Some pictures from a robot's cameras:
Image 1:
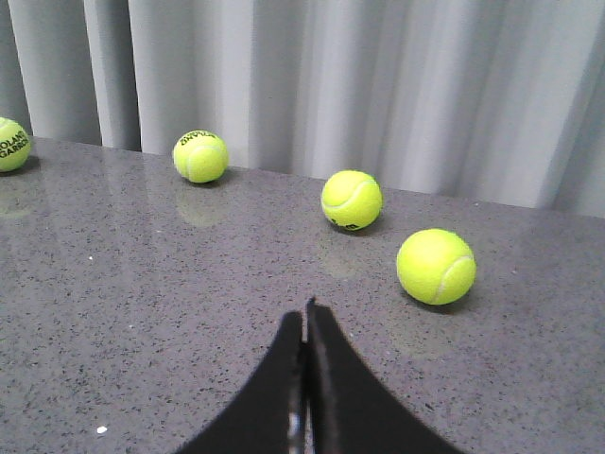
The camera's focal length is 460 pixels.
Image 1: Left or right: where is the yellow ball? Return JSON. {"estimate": "right"}
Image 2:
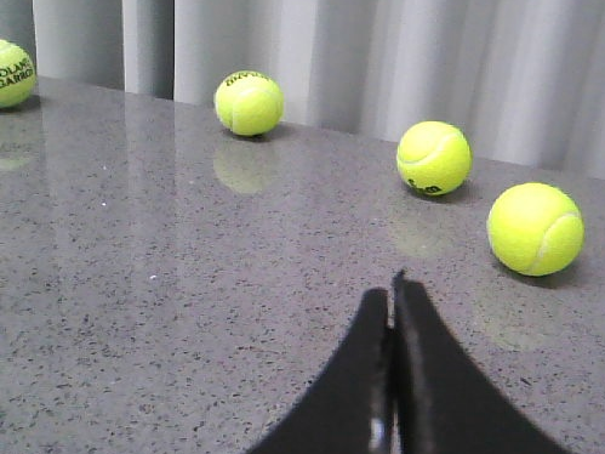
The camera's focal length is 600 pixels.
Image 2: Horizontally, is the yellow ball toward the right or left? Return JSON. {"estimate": "right"}
